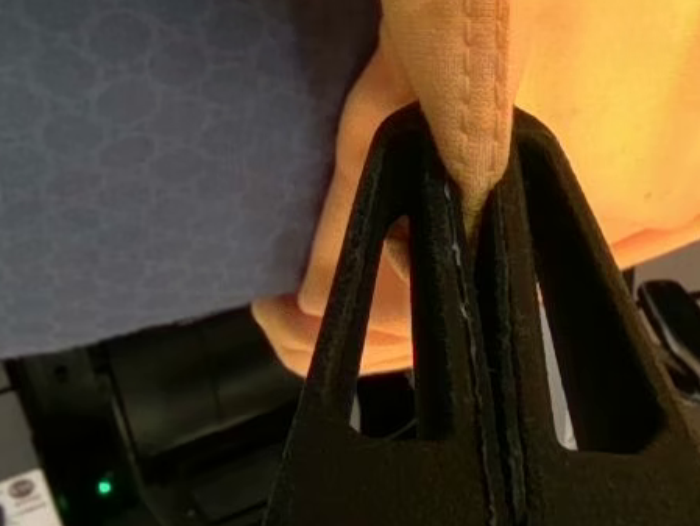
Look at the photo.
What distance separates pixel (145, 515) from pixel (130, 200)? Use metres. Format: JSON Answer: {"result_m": 0.584}
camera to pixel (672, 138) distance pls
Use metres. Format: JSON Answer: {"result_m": 0.154}
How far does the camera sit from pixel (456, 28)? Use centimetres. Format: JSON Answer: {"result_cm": 9.6}
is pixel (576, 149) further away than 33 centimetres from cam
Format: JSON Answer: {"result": false}
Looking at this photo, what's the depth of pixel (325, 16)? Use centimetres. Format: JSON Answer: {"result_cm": 12.0}
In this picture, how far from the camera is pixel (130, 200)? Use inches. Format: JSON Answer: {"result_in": 5.2}
